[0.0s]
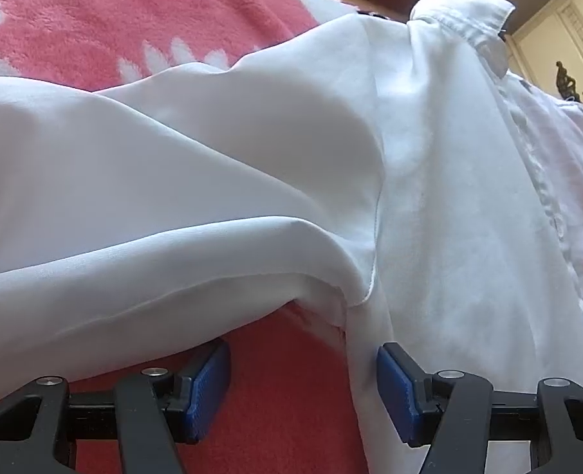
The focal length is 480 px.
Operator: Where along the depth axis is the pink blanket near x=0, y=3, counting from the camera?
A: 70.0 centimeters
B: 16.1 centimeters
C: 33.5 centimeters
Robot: B
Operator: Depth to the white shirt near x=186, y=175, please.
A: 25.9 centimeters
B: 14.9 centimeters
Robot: B
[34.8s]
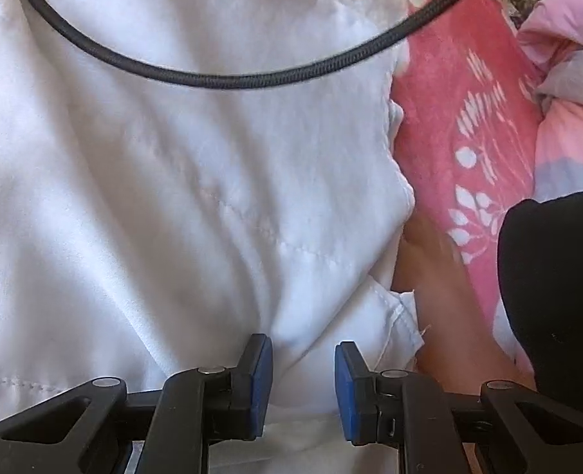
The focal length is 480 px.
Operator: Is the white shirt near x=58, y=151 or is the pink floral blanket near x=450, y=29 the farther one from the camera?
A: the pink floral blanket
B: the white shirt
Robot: A
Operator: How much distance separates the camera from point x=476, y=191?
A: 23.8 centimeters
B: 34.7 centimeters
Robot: B
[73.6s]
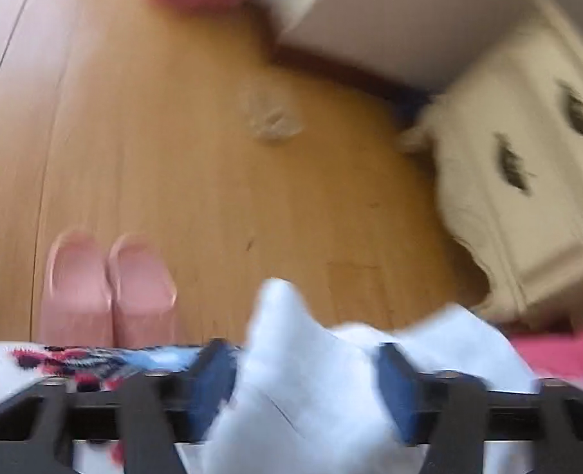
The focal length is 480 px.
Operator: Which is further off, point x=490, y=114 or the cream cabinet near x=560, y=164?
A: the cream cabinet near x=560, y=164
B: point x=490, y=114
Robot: B
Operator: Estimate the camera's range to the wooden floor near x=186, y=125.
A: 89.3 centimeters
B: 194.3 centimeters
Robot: A
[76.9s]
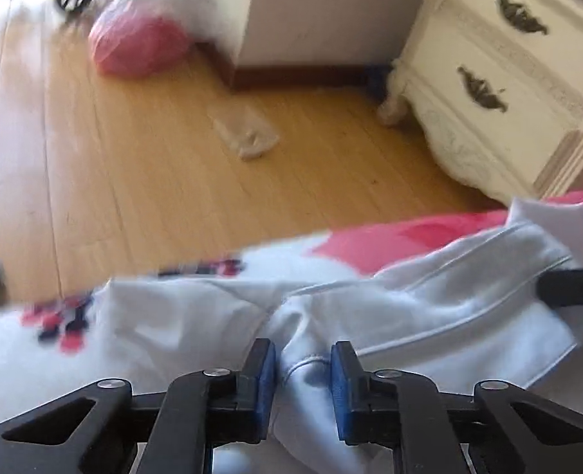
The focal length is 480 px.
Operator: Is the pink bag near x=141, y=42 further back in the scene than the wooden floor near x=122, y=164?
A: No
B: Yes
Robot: B
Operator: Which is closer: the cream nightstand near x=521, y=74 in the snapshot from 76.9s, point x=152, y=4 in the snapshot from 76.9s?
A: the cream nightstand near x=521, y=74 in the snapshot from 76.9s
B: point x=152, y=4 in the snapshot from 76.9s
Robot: A
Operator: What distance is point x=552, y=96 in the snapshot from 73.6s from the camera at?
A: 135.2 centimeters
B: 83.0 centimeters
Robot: B
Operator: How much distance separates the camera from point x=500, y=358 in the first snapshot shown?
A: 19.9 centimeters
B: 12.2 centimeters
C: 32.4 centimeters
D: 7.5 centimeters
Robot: A
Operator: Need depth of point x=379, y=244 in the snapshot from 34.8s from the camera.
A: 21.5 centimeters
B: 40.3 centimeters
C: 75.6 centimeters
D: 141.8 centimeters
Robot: A
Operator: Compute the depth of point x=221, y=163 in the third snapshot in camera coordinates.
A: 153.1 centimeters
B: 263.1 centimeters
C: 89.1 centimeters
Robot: C
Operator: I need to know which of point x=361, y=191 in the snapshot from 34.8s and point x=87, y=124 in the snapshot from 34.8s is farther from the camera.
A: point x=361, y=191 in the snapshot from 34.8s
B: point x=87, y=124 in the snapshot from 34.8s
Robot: A
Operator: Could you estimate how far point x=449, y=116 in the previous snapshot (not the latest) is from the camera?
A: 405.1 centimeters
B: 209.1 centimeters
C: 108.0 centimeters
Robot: C
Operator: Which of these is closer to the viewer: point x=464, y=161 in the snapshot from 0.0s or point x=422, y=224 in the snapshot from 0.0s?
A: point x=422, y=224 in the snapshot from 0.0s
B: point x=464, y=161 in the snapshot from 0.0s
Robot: A
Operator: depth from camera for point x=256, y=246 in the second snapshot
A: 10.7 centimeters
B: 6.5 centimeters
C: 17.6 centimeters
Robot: C
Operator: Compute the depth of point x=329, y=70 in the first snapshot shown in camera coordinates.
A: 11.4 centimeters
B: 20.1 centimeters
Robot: B
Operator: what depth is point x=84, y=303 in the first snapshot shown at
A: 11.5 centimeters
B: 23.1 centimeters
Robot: A
